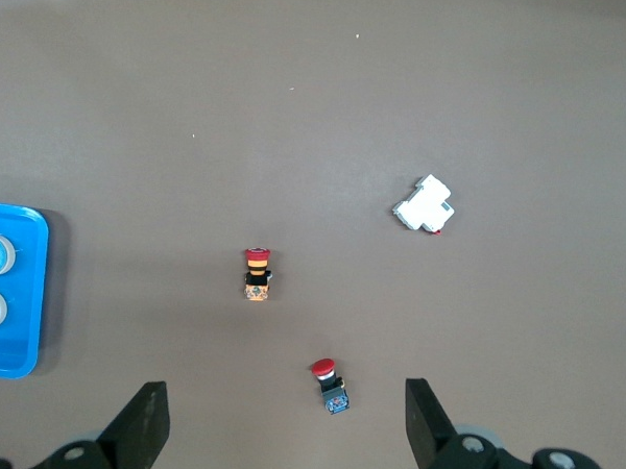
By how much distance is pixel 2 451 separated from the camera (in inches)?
25.42

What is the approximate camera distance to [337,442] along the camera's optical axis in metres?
0.655

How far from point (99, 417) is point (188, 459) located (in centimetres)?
15.9

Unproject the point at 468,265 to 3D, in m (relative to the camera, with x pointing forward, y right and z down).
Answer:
(0.641, 0.248, 0.049)

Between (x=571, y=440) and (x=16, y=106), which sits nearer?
(x=16, y=106)

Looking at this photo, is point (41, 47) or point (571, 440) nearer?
point (41, 47)

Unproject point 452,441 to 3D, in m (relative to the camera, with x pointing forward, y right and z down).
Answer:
(0.107, 0.038, 0.056)

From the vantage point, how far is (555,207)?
0.638 metres

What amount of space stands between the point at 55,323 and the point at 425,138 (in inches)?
25.66

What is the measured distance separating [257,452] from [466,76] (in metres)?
0.688

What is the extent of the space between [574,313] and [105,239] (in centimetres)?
75.9

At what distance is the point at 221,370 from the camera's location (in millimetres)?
643

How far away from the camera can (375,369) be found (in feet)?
2.127

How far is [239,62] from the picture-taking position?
0.615m

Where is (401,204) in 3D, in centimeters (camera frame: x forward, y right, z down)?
(60.3, 13.1, -4.4)

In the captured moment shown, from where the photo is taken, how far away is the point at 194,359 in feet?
2.104

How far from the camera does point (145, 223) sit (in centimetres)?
62.7

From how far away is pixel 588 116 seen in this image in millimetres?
630

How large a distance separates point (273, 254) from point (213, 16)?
37.4 centimetres

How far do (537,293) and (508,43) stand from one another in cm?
39.6
